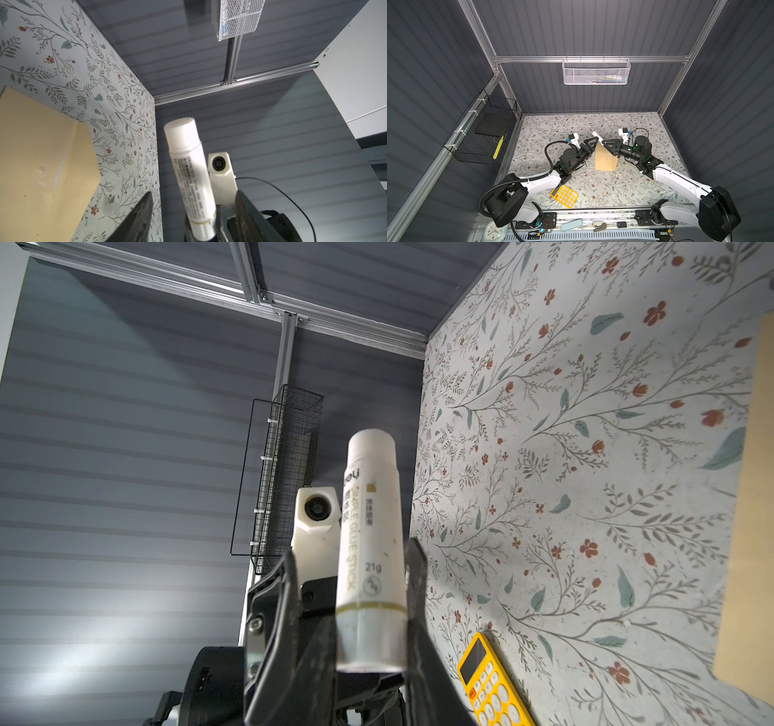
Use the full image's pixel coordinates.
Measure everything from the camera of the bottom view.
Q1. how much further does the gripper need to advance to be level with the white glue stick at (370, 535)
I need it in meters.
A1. 0.011 m

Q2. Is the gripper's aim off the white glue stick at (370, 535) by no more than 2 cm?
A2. no

